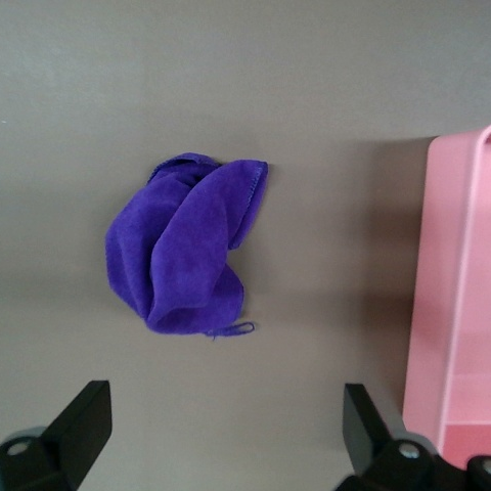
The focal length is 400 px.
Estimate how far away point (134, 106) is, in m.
0.340
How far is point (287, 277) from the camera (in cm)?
38.2
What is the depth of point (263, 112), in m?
0.341
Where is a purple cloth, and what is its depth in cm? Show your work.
Location: (169, 239)
Edges: (107, 231), (227, 249)
Apparent size = sqrt((227 - 107)^2 + (249 - 231)^2) = 121 px
Physical size: about 9.8 cm
Depth = focal length * physical size / apparent size = 400 * 9.8 / 121 = 32.4 cm
